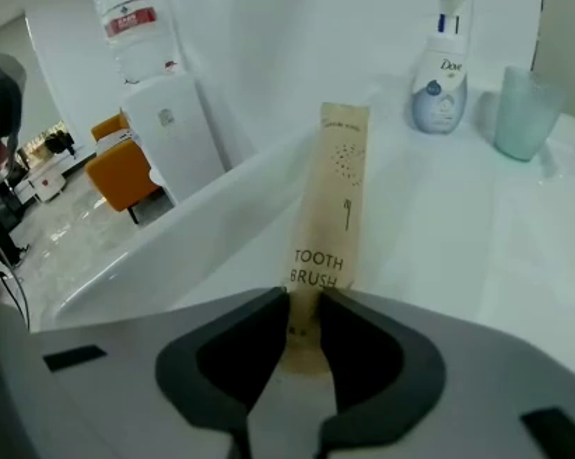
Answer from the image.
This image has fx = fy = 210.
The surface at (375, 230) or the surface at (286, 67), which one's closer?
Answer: The surface at (375, 230).
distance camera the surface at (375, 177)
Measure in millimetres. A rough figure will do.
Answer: ~178mm.
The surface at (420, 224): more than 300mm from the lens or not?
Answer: No.
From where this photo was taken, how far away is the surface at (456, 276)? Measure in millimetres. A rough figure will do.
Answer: ~112mm.
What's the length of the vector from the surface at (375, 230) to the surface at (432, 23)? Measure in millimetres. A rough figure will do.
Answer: ~323mm.
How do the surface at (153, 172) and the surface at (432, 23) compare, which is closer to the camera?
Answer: The surface at (432, 23).
